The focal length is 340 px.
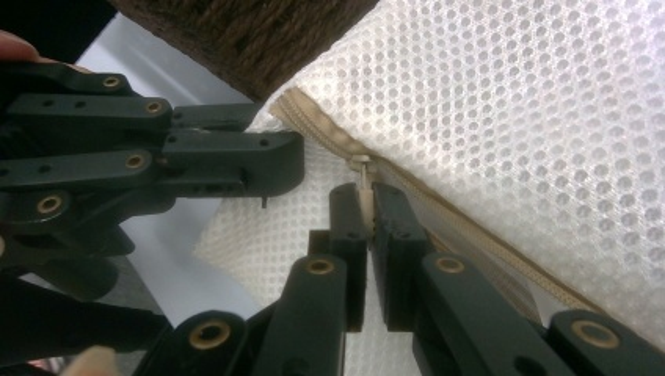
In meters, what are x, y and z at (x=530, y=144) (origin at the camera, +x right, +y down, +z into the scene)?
(0.061, -0.013, 0.104)

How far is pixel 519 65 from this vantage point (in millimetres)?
108

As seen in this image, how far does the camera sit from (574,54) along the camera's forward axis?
0.103 m

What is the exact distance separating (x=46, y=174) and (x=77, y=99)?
3.3 centimetres

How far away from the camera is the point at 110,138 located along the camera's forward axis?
121 millimetres

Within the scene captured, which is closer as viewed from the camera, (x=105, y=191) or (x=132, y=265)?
(x=105, y=191)

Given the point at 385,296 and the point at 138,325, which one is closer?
the point at 385,296

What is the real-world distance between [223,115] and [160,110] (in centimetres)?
2.1

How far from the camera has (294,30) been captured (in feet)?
0.504

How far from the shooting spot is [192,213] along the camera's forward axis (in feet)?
0.699

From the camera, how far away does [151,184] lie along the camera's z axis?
0.106 metres

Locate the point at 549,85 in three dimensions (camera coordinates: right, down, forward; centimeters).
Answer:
(6.8, -3.2, 10.5)

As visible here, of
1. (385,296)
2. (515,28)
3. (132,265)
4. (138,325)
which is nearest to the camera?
(385,296)

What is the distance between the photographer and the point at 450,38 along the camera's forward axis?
0.115 metres

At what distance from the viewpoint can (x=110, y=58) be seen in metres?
0.287

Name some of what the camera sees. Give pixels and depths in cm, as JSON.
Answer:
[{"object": "beige zipper", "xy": [438, 212], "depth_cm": 9.6}]

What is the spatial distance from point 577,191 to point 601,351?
0.193ft

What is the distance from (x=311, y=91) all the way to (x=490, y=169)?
0.205ft
